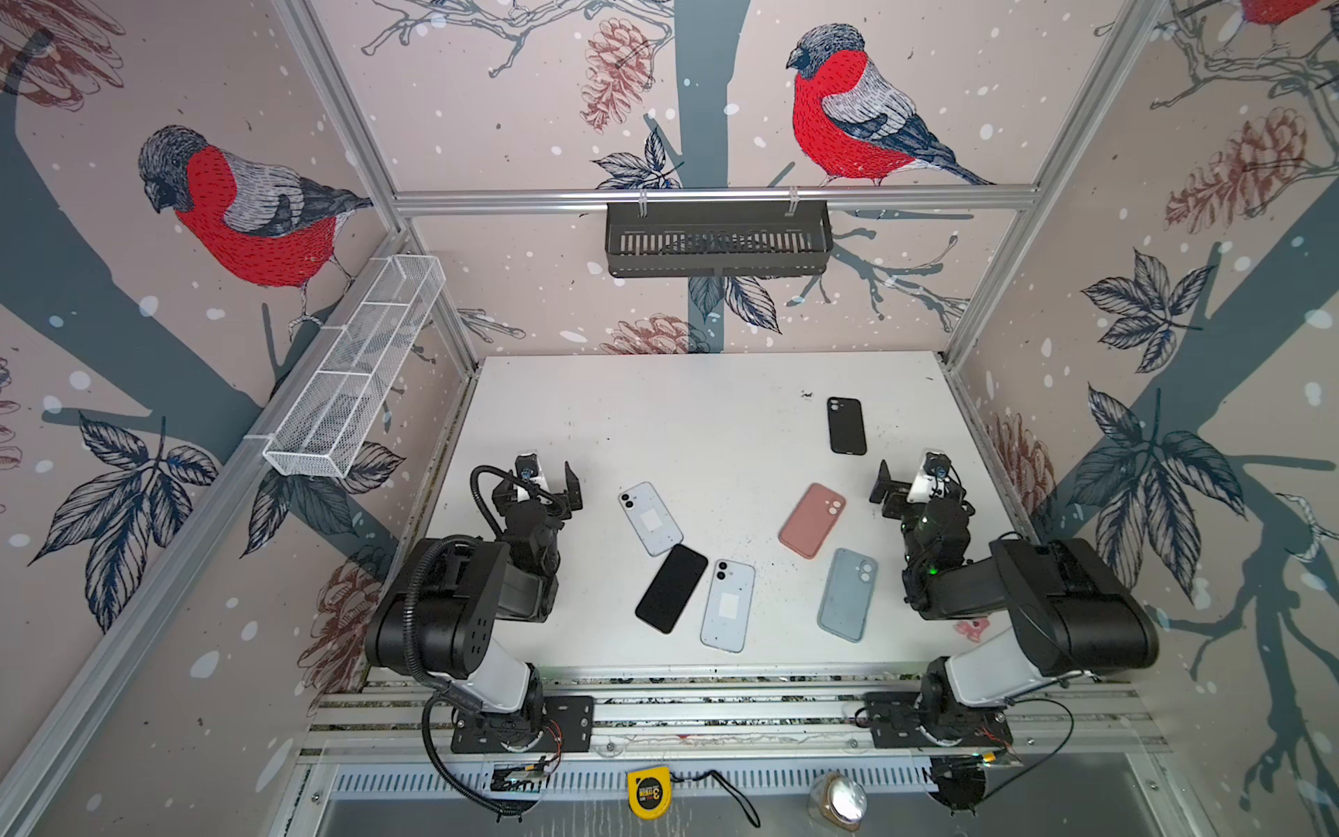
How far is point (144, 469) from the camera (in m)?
0.536
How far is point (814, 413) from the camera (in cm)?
113.6
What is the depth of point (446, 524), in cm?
98.0
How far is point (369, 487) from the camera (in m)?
0.911
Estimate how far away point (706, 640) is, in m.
0.822
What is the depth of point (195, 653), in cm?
59.8
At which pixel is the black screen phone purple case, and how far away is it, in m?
(666, 598), 0.878 m
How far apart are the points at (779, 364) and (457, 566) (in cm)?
87.7
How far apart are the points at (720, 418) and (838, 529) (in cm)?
33.3
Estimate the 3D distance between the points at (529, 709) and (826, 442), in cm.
72.6
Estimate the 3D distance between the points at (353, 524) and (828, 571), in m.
0.826
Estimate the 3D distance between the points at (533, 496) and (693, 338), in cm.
60.7
